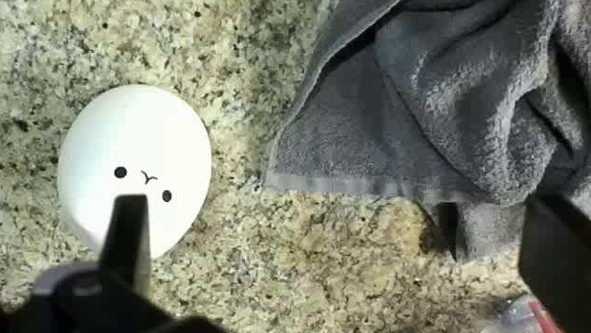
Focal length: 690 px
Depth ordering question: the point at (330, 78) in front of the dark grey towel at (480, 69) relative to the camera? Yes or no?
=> No.
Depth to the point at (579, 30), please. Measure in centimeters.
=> 48.3 cm.
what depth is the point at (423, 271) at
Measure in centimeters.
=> 68.0 cm.
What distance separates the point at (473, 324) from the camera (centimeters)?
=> 71.7 cm.
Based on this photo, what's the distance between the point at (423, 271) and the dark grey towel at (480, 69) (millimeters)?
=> 267 mm.
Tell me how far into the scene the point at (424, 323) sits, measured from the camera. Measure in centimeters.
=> 71.2 cm.
